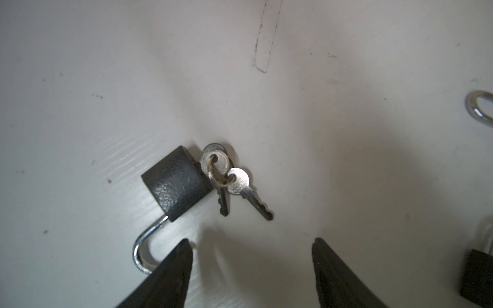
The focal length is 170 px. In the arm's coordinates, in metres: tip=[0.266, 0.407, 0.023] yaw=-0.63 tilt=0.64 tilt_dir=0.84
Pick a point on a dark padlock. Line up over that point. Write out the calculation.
Dark padlock: pixel (177, 183)
Going straight down, the gripper lands at: (249, 240)
Offset right in the image ≈ -0.043 m
Offset up in the image ≈ 0.033 m
Image right, in the arm's axes = (cos(yaw), sin(yaw)) = (cos(-0.63), sin(-0.63)) = (0.808, -0.589)
Image up, in the arm's axes = (-sin(yaw), cos(yaw)) = (0.589, 0.808)
Move = offset right × image right + offset up × image up = -0.043 × (0.808, -0.589) + 0.033 × (0.589, 0.808) = (-0.015, 0.052) m
Target = tip + move = (0.266, 0.407) + (-0.015, 0.052) = (0.251, 0.459) m
Length of the move = √((-0.015)² + 0.052²) = 0.054 m
Lined up already (within 0.02 m)? 0.054 ≥ 0.02, so no
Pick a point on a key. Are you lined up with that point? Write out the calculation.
Key: pixel (240, 187)
Going straight down, the gripper lands at: (249, 240)
Offset right in the image ≈ -0.006 m
Offset up in the image ≈ 0.030 m
Image right, in the arm's axes = (cos(yaw), sin(yaw)) = (cos(-0.63), sin(-0.63)) = (0.808, -0.589)
Image up, in the arm's axes = (-sin(yaw), cos(yaw)) = (0.589, 0.808)
Move = offset right × image right + offset up × image up = -0.006 × (0.808, -0.589) + 0.030 × (0.589, 0.808) = (0.013, 0.028) m
Target = tip + move = (0.266, 0.407) + (0.013, 0.028) = (0.279, 0.435) m
Length of the move = √(0.013² + 0.028²) = 0.031 m
Lined up (within 0.02 m)? 0.031 ≥ 0.02, so no
